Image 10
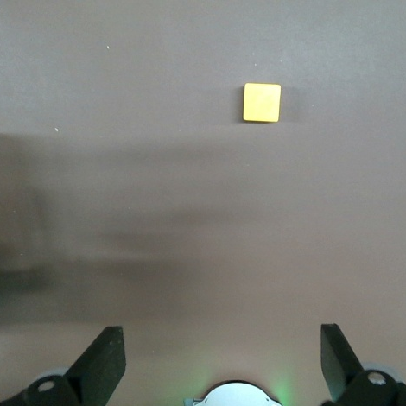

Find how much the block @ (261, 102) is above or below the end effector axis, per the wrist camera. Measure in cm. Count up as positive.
17.0
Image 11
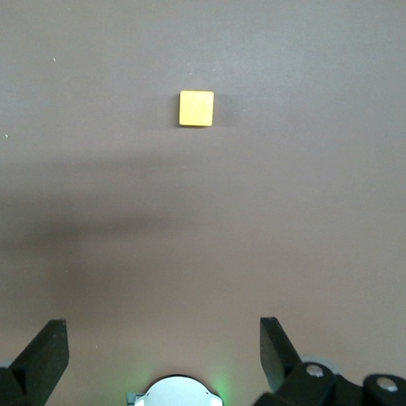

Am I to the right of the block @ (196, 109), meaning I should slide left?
No.
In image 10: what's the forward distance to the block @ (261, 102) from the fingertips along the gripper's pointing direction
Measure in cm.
31.6
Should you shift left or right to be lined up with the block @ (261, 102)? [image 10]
right
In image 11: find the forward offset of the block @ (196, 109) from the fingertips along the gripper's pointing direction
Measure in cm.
34.3
